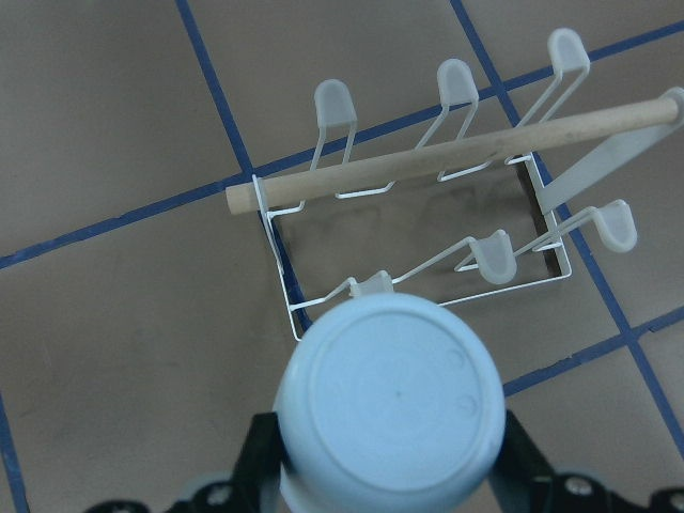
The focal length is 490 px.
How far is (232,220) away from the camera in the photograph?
40.8cm

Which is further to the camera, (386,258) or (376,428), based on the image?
(386,258)

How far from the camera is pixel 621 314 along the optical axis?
0.407 m

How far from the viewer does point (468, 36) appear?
457 millimetres

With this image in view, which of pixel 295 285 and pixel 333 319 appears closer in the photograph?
pixel 333 319

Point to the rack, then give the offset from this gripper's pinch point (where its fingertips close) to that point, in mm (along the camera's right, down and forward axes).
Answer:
[336, 106], offset (-17, -139, 105)

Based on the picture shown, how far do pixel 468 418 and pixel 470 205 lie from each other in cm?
31.1

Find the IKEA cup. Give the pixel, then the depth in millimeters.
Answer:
(391, 406), 131 millimeters

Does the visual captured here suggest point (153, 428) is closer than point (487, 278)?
No

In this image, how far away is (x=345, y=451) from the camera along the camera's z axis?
0.412 feet

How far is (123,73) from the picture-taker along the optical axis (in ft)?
1.419

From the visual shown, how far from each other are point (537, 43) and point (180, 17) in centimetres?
32.9

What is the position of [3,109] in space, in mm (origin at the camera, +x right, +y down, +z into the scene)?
(-295, -123, 420)

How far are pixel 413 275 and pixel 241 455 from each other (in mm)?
291

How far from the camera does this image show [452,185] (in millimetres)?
423

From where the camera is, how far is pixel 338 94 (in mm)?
267

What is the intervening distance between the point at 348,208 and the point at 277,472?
0.292 m

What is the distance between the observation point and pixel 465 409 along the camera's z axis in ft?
0.430

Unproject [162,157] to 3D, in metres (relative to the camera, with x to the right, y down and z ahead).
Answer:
(-0.156, -0.081, 0.417)
